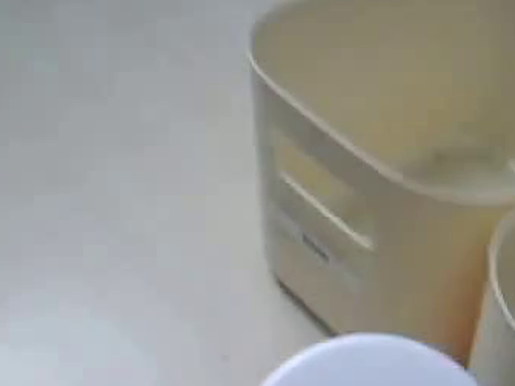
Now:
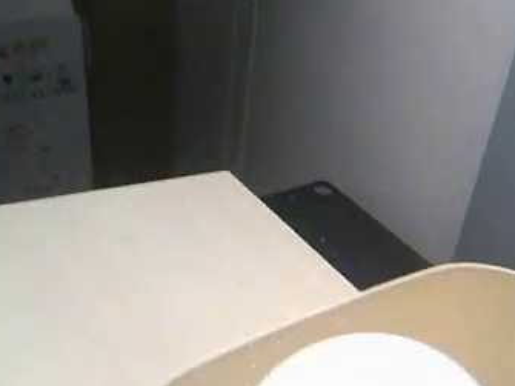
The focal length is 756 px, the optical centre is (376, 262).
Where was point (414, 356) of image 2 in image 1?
moved
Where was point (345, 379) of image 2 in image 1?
moved
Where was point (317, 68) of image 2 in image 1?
out of view
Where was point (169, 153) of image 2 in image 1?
out of view
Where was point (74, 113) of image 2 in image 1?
out of view
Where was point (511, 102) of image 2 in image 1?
out of view
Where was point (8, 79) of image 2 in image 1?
out of view
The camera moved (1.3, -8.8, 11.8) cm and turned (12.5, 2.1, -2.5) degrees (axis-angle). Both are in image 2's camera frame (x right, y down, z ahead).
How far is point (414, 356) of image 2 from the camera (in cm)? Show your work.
Same point in image 1: it moved, so can't triangulate
Depth: about 11.1 cm
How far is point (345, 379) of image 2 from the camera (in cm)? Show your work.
Same point in image 1: it moved, so can't triangulate
Depth: about 10.7 cm
